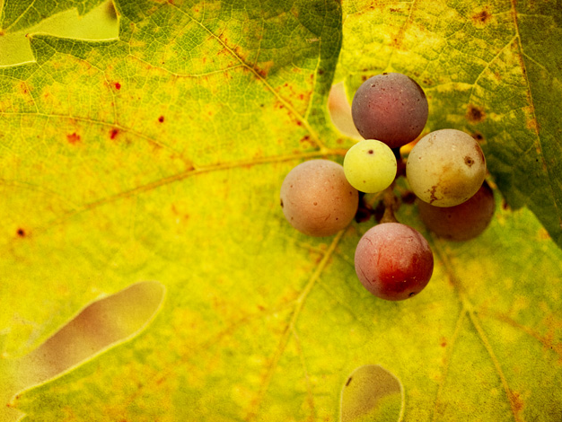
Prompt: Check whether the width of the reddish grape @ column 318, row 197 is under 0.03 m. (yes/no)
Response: yes

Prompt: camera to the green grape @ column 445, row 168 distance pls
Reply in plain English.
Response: Seen from the camera, the green grape @ column 445, row 168 lies at a depth of 0.092 m.

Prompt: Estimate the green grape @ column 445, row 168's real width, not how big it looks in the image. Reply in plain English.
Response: To fit around the green grape @ column 445, row 168, the fingers should spread 0.014 m.

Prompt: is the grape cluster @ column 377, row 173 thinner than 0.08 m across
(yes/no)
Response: yes

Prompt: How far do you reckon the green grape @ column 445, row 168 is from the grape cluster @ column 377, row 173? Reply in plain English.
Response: The green grape @ column 445, row 168 and the grape cluster @ column 377, row 173 sit about 0.011 m from each other.

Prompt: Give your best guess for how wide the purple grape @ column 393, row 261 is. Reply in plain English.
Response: The span of the purple grape @ column 393, row 261 from edge to edge is 0.014 m.

